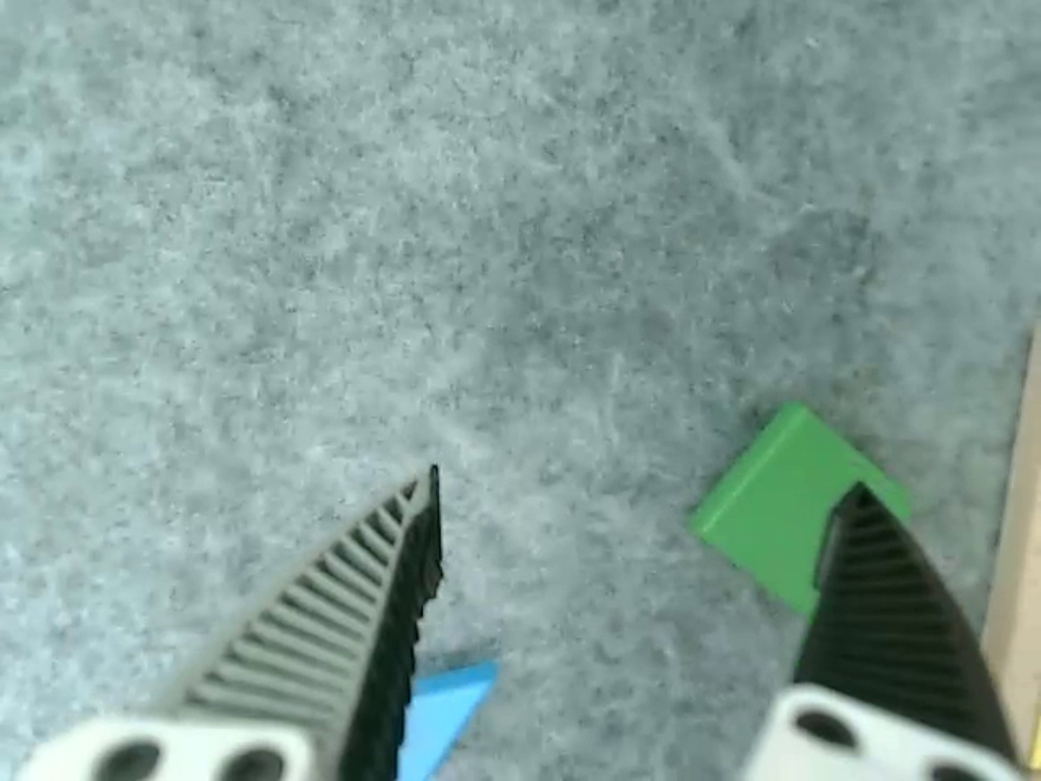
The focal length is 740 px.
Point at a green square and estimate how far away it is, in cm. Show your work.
Position in the image: (765, 516)
Endpoints: (750, 573), (855, 449)
Apparent span = √((855 - 750)² + (573 - 449)²) = 162 px
True span ≈ 3.3 cm
Depth = focal length × true span / apparent span = 740 × 3.3 / 162 = 15.1 cm
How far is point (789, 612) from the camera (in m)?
0.162
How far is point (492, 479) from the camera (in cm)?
15.2
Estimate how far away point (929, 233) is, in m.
0.148
